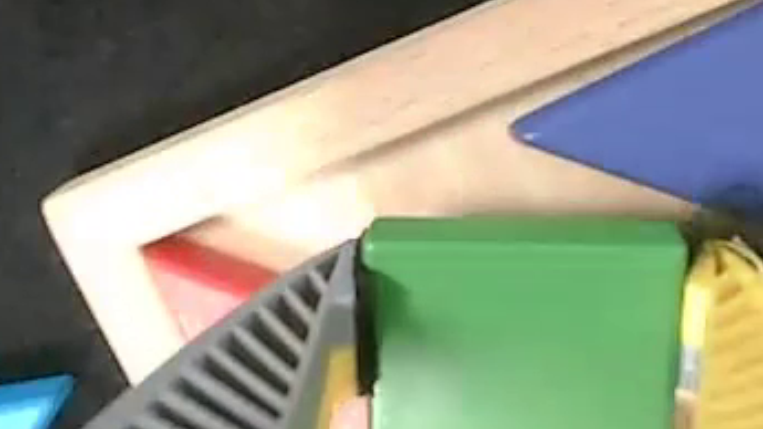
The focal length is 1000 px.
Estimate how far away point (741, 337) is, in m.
0.109
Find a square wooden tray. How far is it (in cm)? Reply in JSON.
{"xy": [396, 131], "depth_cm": 12.3}
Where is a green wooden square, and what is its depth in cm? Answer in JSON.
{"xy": [529, 330], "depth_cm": 11.6}
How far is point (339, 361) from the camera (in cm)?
10.9
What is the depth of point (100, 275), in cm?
12.8
